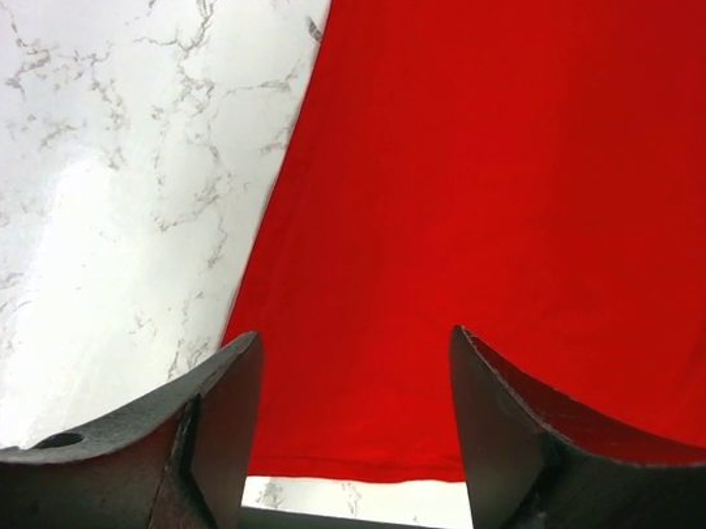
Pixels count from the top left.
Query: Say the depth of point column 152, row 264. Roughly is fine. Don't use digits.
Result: Twenty-eight centimetres
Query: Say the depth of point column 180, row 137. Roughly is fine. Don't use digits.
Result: Twenty-seven centimetres
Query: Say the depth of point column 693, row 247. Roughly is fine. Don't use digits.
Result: Forty-one centimetres
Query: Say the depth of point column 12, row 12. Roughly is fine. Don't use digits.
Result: Twenty-four centimetres
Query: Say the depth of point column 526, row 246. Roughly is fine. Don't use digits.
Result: Thirty-six centimetres
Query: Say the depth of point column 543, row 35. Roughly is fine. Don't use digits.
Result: Thirty-four centimetres
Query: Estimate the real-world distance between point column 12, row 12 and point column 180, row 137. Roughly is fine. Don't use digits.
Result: Nine centimetres
